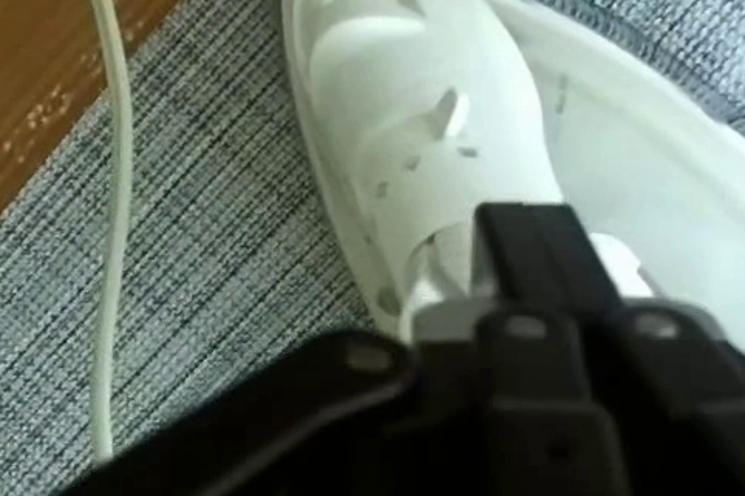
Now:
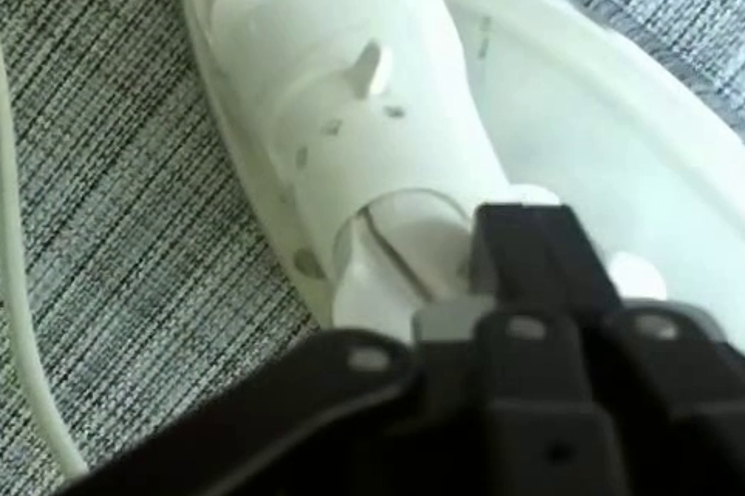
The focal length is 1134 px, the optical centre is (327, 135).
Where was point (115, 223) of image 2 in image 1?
[249, 308]
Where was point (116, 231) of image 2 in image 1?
[250, 316]
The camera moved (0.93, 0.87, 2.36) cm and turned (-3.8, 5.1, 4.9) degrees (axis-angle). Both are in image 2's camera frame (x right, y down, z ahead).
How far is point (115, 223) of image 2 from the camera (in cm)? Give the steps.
Same point in image 1: (249, 308)
Lens distortion: small
Without the rotation = (249, 308) rotated by (3.8, -5.1, -4.9) degrees = (160, 243)
Disparity in x = 160 − 115 = 45 px
Pixels from centre = 160 − 327 = -167 px
Depth = (focal length × move right − pixels from centre × move ahead) / disparity = (1134 × 0.93 − (-167) × 2.36) / 45 = (1054.62 − (-394.12)) / 45 = 1448.74 / 45 = 32.2 cm
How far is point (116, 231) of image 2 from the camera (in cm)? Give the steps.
Same point in image 1: (250, 316)
Lens distortion: small
Without the rotation = (250, 316) rotated by (3.8, -5.1, -4.9) degrees = (162, 251)
Disparity in x = 162 − 116 = 46 px
Pixels from centre = 162 − 327 = -165 px
Depth = (focal length × move right − pixels from centre × move ahead) / disparity = (1134 × 0.93 − (-165) × 2.36) / 46 = (1054.62 − (-389.4)) / 46 = 1444.02 / 46 = 31.4 cm
